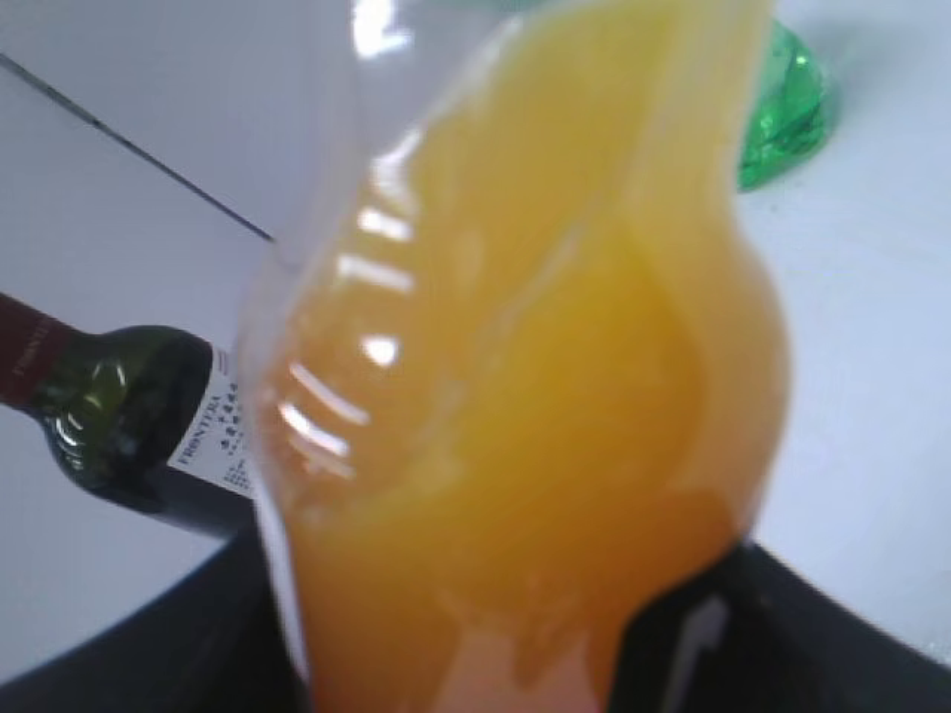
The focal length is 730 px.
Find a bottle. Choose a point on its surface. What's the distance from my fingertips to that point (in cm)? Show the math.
Where the fingertips would meet: pixel (493, 532), depth ≈ 12.0 cm
Bottle: pixel (134, 404), depth ≈ 22.3 cm
Ahead = object depth - fingertip depth = 22.3 - 12.0 = 10.3 cm
Right of the fingertips ≈ -10.7 cm
Down from the fingertips ≈ -1.1 cm
Total distance = √(ahead² + right² + down²) = √(10.3² + (-10.7)² + (-1.1)²) = 14.9 cm
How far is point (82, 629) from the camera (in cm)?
47.4
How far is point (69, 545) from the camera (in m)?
0.455
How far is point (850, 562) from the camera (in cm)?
19.9
